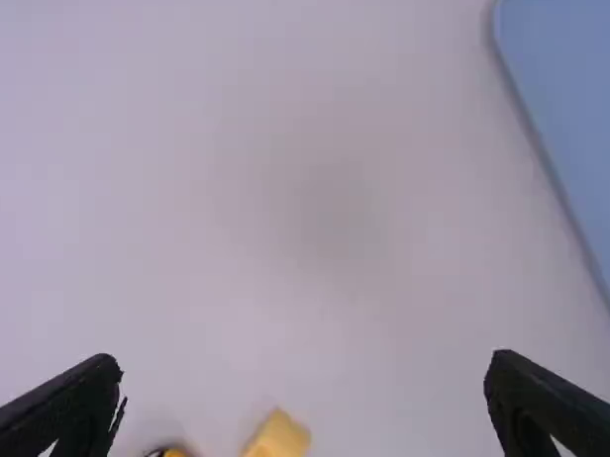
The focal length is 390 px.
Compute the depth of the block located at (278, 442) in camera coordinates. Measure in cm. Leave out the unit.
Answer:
27.4
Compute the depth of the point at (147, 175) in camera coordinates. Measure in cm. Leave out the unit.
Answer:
27.8
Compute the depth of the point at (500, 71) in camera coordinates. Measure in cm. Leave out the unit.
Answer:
25.7
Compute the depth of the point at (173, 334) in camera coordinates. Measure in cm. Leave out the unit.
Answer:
28.4
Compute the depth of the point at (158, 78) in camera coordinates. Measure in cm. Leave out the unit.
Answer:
27.3
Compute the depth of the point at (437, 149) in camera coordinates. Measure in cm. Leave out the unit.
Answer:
26.3
